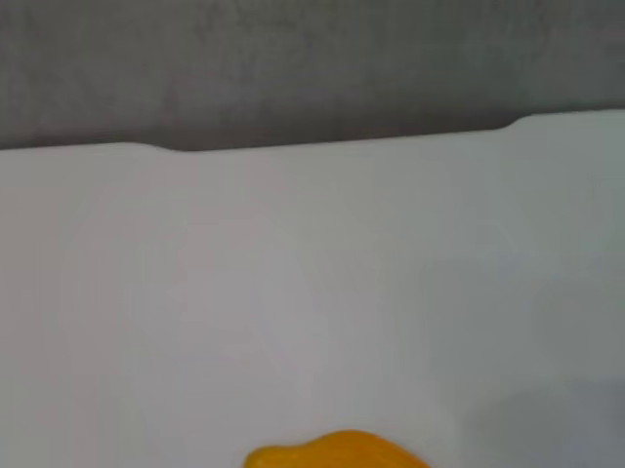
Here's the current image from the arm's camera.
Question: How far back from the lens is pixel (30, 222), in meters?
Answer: Approximately 0.448 m.

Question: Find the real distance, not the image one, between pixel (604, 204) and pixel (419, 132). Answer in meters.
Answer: Around 0.194 m.

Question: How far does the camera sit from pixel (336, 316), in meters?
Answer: Roughly 0.372 m.

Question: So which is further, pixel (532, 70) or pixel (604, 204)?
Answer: Pixel (532, 70), I'd say.

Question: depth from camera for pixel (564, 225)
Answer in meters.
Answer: Somewhere near 0.441 m.

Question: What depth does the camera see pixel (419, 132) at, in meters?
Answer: That's 0.595 m.

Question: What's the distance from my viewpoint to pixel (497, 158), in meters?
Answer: Its depth is about 0.519 m.

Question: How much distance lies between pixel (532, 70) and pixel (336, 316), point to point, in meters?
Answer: About 0.353 m apart.

